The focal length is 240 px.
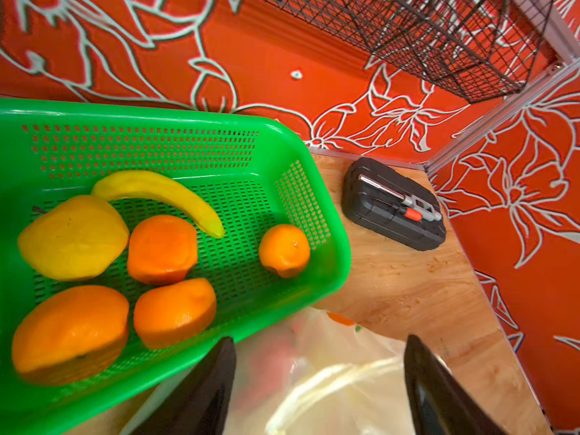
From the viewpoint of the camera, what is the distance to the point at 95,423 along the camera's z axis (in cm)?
25.5

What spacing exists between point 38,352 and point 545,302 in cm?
88.5

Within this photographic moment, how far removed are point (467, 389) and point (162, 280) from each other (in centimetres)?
55.2

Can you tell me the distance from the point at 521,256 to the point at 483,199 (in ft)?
0.551

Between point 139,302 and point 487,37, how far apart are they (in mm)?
652

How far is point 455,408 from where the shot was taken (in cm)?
5.9

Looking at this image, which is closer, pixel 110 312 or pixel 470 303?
pixel 110 312

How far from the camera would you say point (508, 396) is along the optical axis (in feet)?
1.539

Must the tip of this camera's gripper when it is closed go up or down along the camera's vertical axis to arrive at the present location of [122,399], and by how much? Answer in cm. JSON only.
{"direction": "down", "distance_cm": 7.3}

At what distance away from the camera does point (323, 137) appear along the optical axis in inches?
22.12

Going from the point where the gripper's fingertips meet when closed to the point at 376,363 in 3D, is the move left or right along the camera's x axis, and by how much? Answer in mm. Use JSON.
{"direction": "right", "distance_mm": 58}

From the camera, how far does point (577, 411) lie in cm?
49.6

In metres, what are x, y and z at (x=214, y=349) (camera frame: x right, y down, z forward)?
(-0.025, 0.042, 0.088)

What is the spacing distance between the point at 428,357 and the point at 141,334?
0.252 metres

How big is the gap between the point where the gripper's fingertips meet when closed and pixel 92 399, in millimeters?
185

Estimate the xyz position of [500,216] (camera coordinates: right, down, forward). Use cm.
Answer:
(58.6, -0.2, 61.5)

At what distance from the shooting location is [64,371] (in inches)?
8.72

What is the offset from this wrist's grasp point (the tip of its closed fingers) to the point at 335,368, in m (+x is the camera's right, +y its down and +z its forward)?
(0.026, 0.061, 0.094)

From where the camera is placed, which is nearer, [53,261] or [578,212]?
[53,261]

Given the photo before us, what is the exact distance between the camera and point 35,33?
313mm

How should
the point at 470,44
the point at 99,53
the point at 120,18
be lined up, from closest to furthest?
the point at 120,18, the point at 99,53, the point at 470,44

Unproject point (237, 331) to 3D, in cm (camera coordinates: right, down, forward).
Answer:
(-4.7, 9.9, 23.9)

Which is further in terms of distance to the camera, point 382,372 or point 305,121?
point 305,121

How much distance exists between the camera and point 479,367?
471 millimetres

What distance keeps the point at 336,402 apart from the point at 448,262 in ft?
1.776

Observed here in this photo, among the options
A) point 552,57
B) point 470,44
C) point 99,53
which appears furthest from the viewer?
point 552,57

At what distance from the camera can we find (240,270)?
361 millimetres
